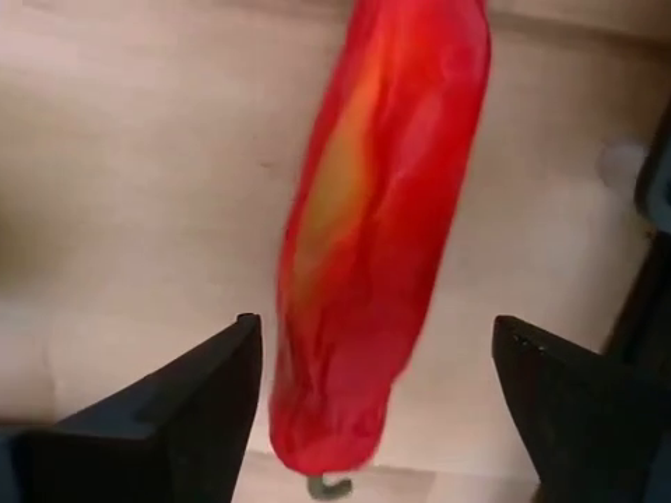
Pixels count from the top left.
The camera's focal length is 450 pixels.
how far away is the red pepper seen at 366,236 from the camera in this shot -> 0.090m.
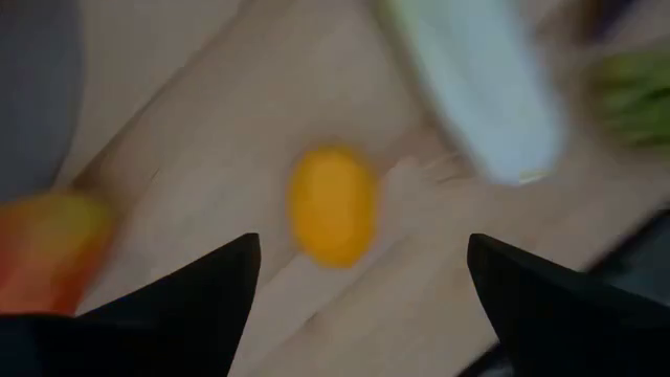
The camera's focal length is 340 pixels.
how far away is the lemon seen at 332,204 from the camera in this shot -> 0.188m.
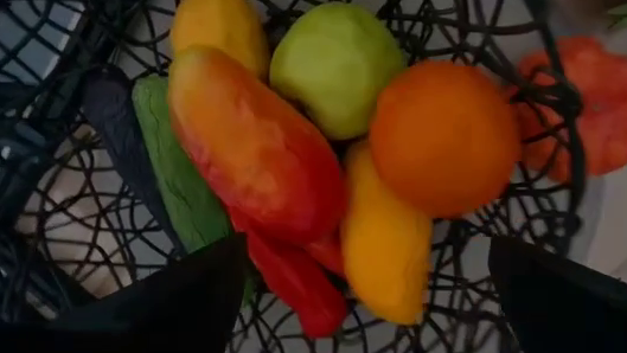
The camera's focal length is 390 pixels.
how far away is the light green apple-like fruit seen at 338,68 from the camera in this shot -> 0.194m.
